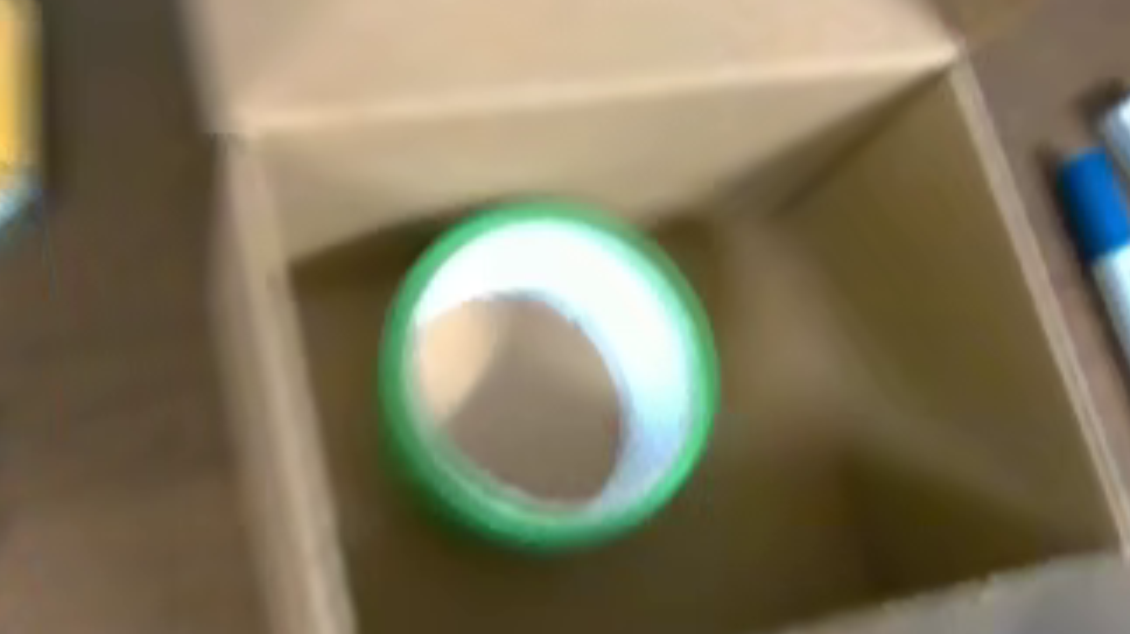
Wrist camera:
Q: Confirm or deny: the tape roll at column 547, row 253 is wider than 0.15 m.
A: no
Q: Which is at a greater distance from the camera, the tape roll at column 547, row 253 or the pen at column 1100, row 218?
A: I'd go with the pen.
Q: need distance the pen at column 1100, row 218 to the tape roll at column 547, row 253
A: approx 22.1 cm
